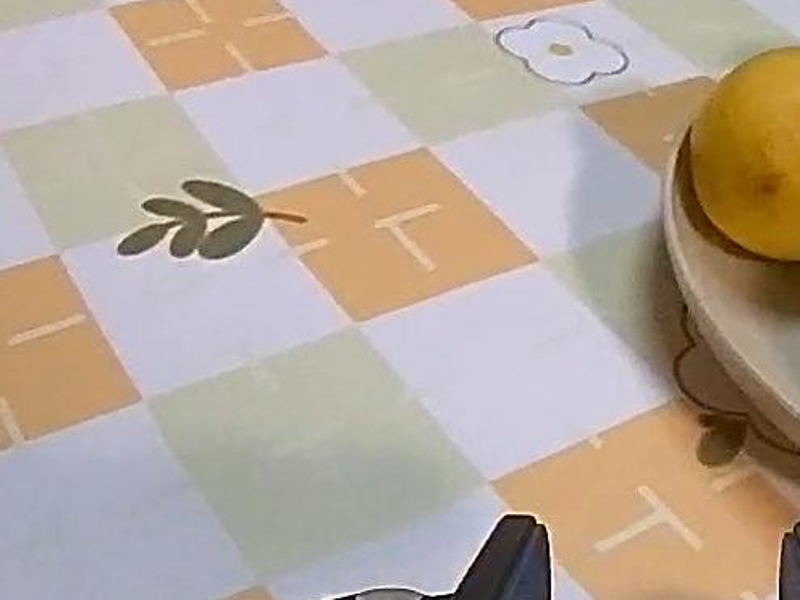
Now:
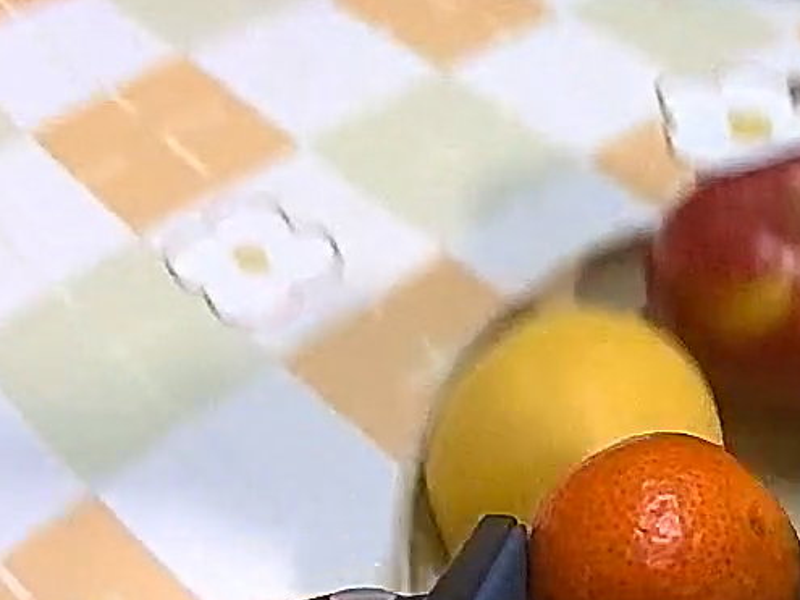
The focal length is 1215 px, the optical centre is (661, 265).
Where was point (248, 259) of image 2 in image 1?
[558, 50]
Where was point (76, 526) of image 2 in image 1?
[410, 161]
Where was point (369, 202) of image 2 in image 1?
[651, 38]
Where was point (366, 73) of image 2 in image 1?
out of view
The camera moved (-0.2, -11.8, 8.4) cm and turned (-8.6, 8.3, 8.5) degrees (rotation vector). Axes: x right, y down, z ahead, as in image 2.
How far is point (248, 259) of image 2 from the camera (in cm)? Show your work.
Same point in image 1: (558, 50)
Lens distortion: too large to triangulate
Depth ≈ 29.0 cm
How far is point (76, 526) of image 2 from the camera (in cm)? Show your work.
Same point in image 1: (410, 161)
Lens distortion: too large to triangulate
Depth ≈ 22.9 cm
